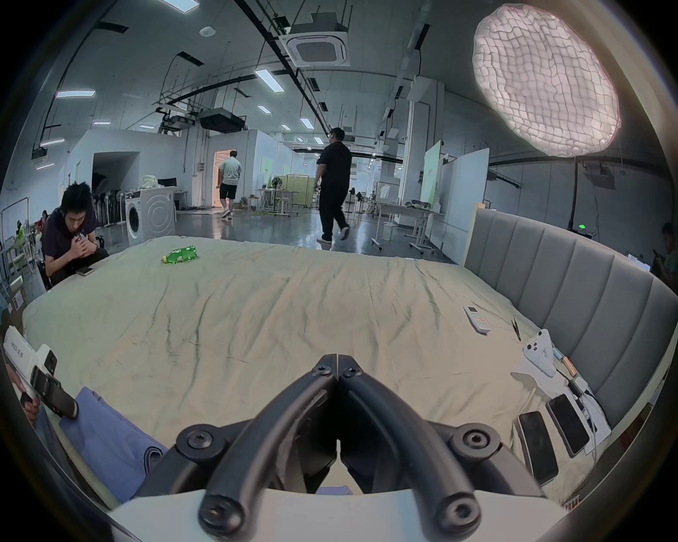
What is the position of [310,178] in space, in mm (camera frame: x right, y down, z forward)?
(-995, -3207, 6443)

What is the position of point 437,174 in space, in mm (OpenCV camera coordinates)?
(1875, -1843, 3244)

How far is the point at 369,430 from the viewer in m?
0.059

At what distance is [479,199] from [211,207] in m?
7.719

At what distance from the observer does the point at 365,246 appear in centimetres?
321.8

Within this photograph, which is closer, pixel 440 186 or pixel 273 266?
pixel 273 266

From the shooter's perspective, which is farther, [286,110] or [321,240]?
[286,110]

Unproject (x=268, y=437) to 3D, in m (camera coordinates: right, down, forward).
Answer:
(-0.022, 0.051, 0.045)

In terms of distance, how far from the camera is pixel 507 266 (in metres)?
0.656

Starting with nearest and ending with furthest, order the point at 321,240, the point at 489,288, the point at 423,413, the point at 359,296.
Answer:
the point at 423,413
the point at 359,296
the point at 489,288
the point at 321,240

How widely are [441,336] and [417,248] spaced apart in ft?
10.383

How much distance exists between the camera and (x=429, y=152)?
11.775 ft

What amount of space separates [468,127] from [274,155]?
7.216 m

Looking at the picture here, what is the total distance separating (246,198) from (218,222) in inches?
95.91

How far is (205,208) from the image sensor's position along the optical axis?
5.859 metres

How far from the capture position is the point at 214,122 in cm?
451.7

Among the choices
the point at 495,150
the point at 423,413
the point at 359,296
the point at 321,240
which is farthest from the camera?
the point at 495,150

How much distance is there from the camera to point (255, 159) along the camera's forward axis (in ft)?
19.358

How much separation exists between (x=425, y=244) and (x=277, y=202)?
4.422m

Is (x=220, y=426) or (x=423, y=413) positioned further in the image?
(x=423, y=413)

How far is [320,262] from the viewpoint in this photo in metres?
0.837

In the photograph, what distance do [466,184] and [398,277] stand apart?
9.039ft

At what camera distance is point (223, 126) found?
4.977m
